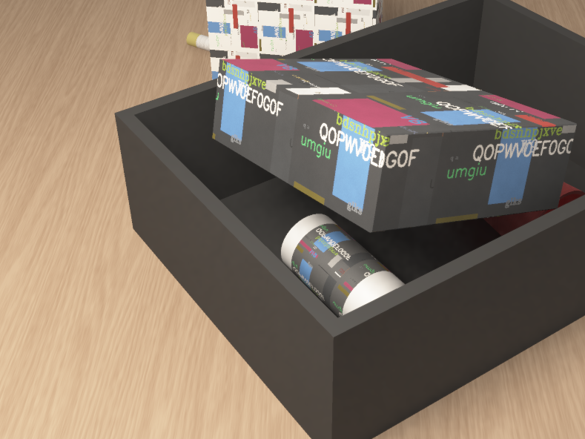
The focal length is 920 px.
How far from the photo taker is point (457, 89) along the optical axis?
71.9cm

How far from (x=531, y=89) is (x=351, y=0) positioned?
0.19m

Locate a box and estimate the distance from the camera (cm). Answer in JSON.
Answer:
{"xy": [391, 140], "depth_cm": 56.1}

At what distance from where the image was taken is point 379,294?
66.5 centimetres

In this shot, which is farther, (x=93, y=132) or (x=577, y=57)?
(x=93, y=132)

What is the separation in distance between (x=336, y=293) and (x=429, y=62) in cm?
31.7

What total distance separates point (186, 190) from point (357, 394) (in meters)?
0.19

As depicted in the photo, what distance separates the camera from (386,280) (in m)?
0.67

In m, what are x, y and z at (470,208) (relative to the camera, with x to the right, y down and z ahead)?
(0.120, -0.007, 0.622)

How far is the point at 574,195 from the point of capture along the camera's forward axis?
751 mm

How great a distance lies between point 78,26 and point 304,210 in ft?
1.50

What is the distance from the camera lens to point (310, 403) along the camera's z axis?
609 millimetres

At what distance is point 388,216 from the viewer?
0.58 meters

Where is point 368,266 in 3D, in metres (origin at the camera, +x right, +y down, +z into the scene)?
(0.056, 0.035, 0.684)

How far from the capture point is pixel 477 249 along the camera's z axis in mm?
599

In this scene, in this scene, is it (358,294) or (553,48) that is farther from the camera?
(553,48)

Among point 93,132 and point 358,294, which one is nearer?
point 358,294

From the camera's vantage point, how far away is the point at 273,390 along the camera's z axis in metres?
0.66
